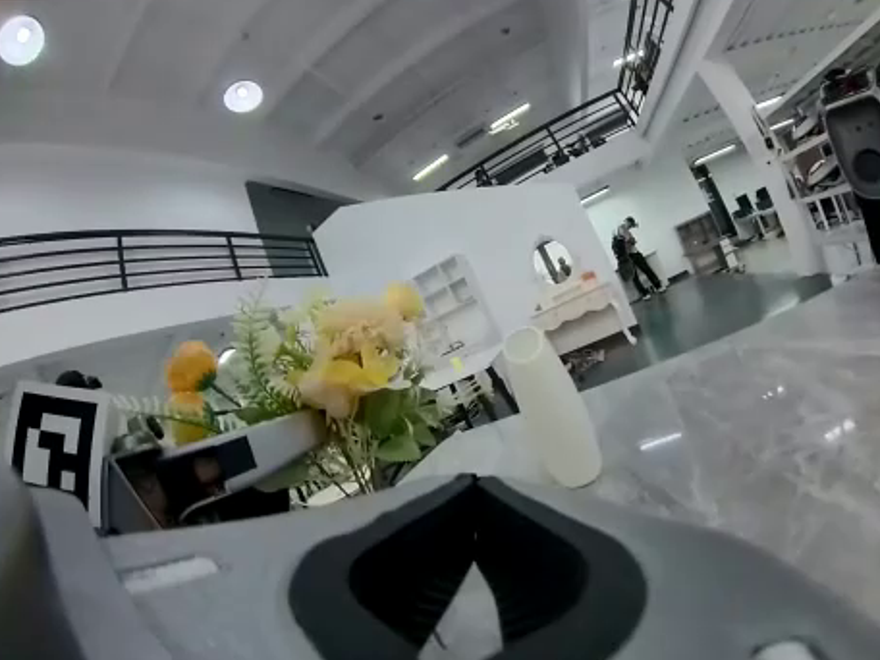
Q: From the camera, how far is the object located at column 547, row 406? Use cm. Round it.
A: 33cm.
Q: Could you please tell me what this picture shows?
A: It shows a wide-angle view from a gripper over a marble-patterned surface, with a pale vase-like cylinder, some yellow and orange flowers, and a large white indoor space behind them.
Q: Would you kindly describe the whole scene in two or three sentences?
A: A dark gripper is in the foreground, near a glossy grey marble-patterned surface with a pale, rounded cylindrical object on it and a bunch of yellow, orange and cream flowers to the left. Behind them is a bright white hall with black railings, a white dressing table with an oval mirror, and a white shelf unit. A person stands in the background on the right, and a black-and-white square marker is visible at the left edge.
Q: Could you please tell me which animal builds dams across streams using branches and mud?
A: Beavers build dams across streams using branches and mud.
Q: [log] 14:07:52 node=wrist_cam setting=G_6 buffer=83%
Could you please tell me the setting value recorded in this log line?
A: The setting is G_6.
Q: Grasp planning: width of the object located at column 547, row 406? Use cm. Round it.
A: 7cm.
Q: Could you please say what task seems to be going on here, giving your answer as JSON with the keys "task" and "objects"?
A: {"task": "possibly arranging flowers with a pale vase-like object using a gripper", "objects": ["flowers", "pale vase-like cylinder"]}
